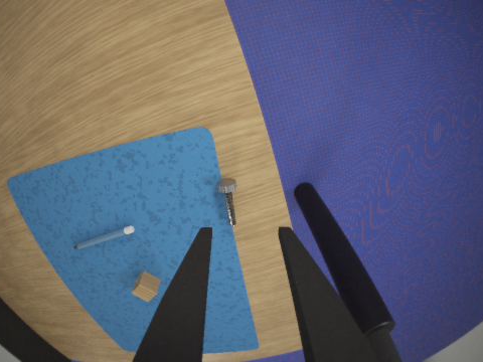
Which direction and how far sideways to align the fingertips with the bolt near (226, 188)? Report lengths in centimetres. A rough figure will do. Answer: For the bolt near (226, 188): 1 centimetre to the left.
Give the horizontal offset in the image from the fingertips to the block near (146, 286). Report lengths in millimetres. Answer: 116 millimetres to the left, approximately.
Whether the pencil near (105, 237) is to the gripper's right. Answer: no
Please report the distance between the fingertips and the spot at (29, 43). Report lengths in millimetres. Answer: The gap is 289 millimetres.
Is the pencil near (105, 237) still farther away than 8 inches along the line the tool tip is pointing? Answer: no
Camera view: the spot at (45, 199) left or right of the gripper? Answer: Confirmed: left.
